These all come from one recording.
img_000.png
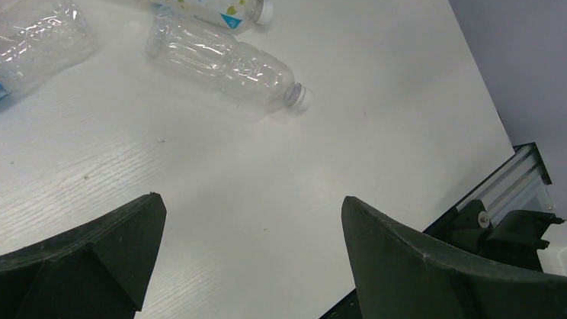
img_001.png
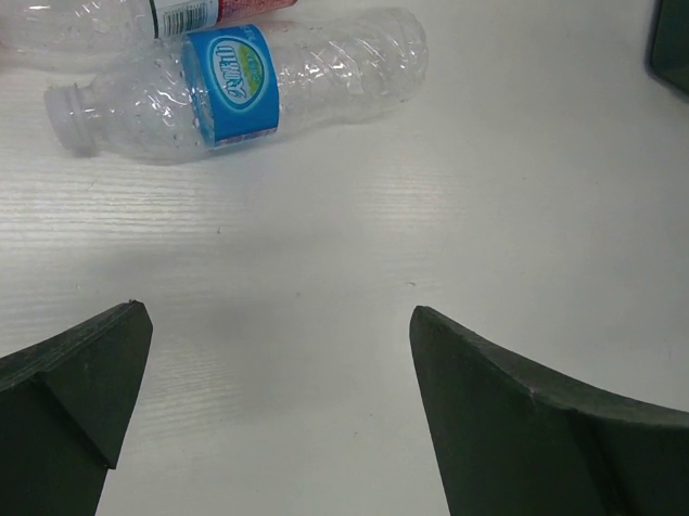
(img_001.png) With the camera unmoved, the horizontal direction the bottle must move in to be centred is right.
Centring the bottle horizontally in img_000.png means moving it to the right.
